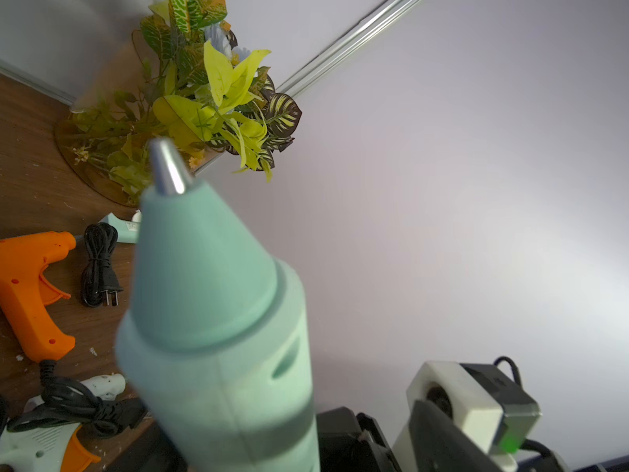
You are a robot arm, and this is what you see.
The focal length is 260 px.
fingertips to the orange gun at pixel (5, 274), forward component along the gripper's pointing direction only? about 12.8 cm
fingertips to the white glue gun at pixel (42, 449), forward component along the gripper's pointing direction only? about 5.0 cm
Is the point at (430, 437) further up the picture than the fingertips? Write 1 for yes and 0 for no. 0
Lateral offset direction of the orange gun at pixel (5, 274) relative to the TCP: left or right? left
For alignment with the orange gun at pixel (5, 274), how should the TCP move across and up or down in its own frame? left by 24.4 cm / down by 2.4 cm
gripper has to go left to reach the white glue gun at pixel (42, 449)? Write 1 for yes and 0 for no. 1
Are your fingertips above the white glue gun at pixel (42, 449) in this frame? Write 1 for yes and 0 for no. 1
